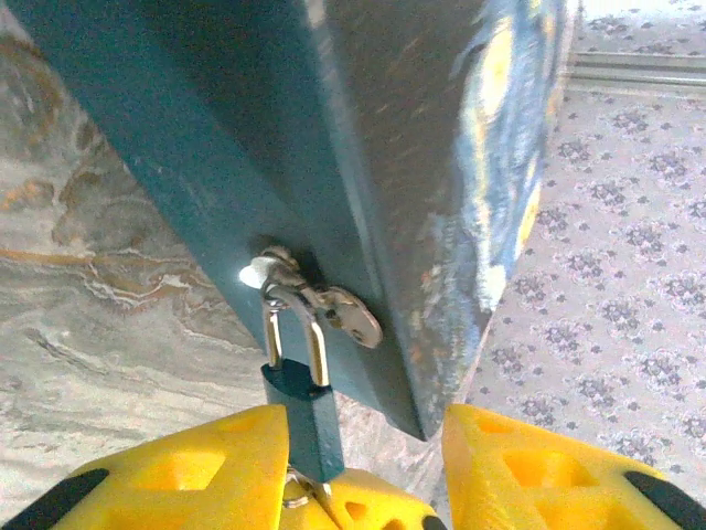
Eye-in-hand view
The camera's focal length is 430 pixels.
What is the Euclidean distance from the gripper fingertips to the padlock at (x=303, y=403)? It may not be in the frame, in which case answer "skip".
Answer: Roughly 1.4 centimetres.
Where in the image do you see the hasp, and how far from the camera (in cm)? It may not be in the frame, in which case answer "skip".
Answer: (x=337, y=311), 9.9 centimetres
